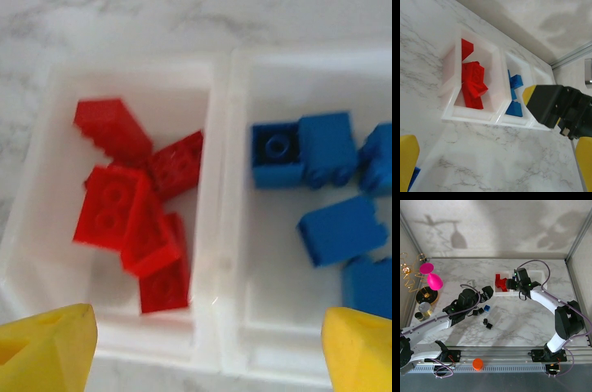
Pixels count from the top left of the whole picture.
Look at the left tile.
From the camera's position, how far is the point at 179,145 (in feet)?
0.79

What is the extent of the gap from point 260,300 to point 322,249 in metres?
0.06

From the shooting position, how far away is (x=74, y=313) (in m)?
0.08

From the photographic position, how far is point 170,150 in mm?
241

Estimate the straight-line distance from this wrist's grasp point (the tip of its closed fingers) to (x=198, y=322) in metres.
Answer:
0.07

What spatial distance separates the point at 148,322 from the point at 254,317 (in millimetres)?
70

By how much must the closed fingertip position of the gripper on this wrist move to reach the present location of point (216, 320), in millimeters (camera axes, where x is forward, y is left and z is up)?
(56, -6, -21)

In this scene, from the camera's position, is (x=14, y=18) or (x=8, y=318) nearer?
(x=8, y=318)

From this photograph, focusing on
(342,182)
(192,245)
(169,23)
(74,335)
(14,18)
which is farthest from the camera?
(14,18)

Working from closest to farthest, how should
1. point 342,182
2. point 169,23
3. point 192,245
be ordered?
point 342,182, point 192,245, point 169,23

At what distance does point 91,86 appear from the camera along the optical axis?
21.2 centimetres

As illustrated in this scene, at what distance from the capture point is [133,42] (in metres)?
0.32

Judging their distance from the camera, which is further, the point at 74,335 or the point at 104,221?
the point at 104,221

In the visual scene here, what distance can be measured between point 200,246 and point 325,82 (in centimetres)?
12.3

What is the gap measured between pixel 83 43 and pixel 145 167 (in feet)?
0.58

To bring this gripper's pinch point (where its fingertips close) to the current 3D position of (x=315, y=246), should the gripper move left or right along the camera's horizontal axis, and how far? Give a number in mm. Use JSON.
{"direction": "right", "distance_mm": 66}

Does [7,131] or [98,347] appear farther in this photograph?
[7,131]

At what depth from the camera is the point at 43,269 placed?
0.20 m

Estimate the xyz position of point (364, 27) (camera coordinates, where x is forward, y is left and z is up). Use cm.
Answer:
(26.4, -14.1, 14.2)

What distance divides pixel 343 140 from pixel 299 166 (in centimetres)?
3.6

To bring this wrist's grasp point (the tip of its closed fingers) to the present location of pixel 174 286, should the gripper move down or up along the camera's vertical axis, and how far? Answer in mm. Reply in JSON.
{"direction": "down", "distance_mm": 21}

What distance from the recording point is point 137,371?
21.8cm

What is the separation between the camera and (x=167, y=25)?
12.31 inches

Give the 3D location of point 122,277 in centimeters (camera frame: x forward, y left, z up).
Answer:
(24.0, 5.4, -6.0)

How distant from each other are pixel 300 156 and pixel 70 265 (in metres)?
0.17

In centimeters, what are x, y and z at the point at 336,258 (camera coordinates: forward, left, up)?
(18.0, -8.0, -3.6)

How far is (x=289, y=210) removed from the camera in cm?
22.7
